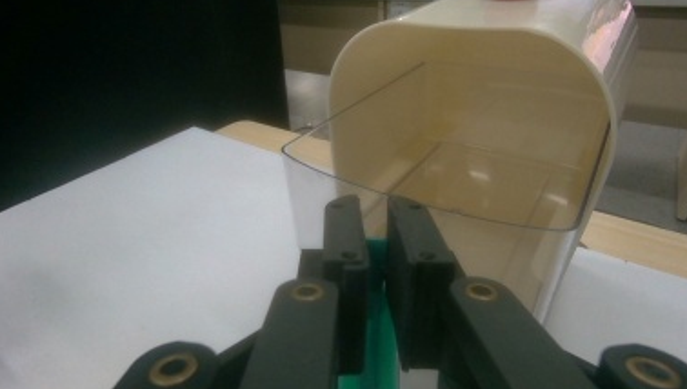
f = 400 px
Query: Depth estimate for point (451, 289), please.
Result: It's 70 millimetres away.
Query: Depth estimate for point (153, 266), please.
Result: It's 366 millimetres away.
Query: Depth estimate for the cream box at (469, 137), please.
Result: It's 321 millimetres away.
